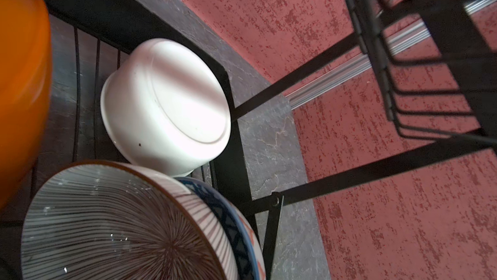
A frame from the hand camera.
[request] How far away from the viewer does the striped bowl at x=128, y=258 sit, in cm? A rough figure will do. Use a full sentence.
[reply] The striped bowl at x=128, y=258 is at a depth of 14 cm.
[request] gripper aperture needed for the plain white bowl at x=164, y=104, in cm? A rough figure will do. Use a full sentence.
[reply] To grasp the plain white bowl at x=164, y=104, the gripper must open about 11 cm.
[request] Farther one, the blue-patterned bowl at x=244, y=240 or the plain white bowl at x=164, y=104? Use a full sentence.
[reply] Of the blue-patterned bowl at x=244, y=240 and the plain white bowl at x=164, y=104, the one farther from the camera is the plain white bowl.
